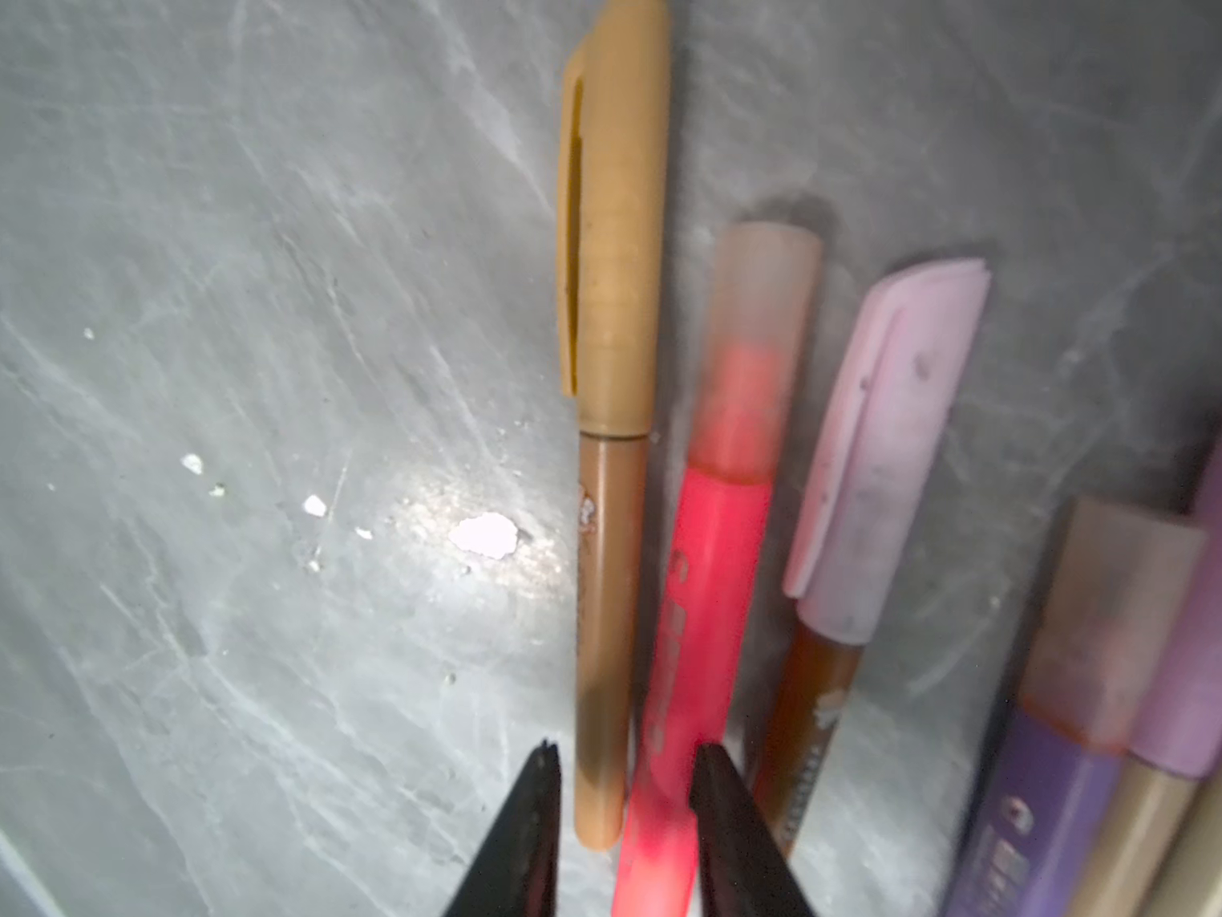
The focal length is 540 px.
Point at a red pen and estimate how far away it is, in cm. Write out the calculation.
Location: (691, 639)
Endpoints: (666, 586), (749, 600)
Apparent size = sqrt((749 - 666)**2 + (600 - 586)**2) = 84 px
Physical size ~ 1.4 cm
Depth = focal length * physical size / apparent size = 540 * 1.4 / 84 = 9.0 cm
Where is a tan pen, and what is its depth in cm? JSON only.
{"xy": [611, 185], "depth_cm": 7.9}
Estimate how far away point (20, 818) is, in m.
0.14
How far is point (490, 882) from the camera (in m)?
0.06
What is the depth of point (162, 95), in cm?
9.6
